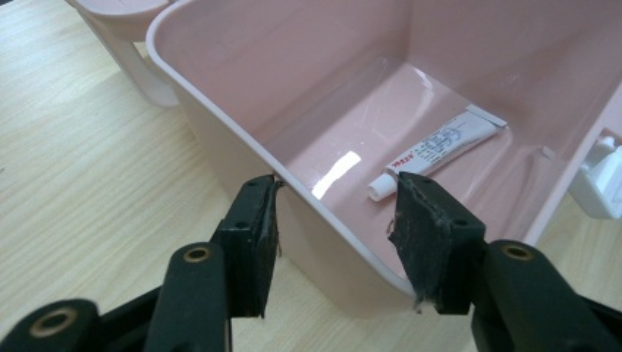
Tell me how far into the scene the small white tube located at (x=439, y=148) sits, measured from the camera. Reply in plain English.
The small white tube located at (x=439, y=148) sits 23.0 cm from the camera.
How far off is pixel (x=561, y=34) from whoever took this picture? Reply in plain English.
Along the camera's viewing axis, pixel (x=561, y=34) is 19.7 cm out.
Pixel (x=339, y=187): how much farther than pixel (x=100, y=22)? Reply in plain English.
From the camera, pixel (x=339, y=187) is more distant than pixel (x=100, y=22) by 7.8 cm.
Length of the straight line joining the small white tube located at (x=439, y=148) and pixel (x=100, y=22)? Reply in plain English.
The distance separating the small white tube located at (x=439, y=148) and pixel (x=100, y=22) is roughly 21.7 cm.
